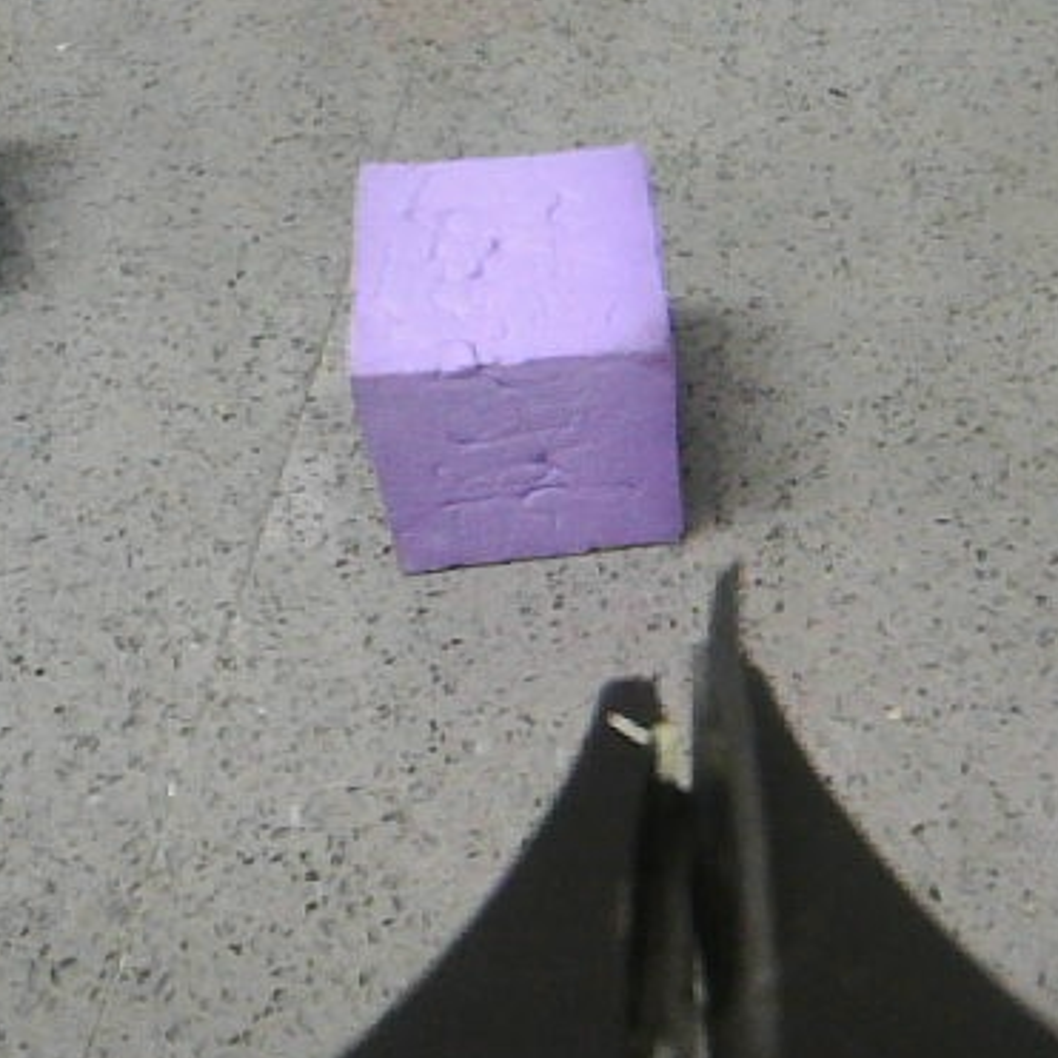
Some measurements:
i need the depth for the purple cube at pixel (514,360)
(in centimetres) 24.9 cm
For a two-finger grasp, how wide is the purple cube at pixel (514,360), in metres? 0.056 m
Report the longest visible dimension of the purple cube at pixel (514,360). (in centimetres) 8.0 cm
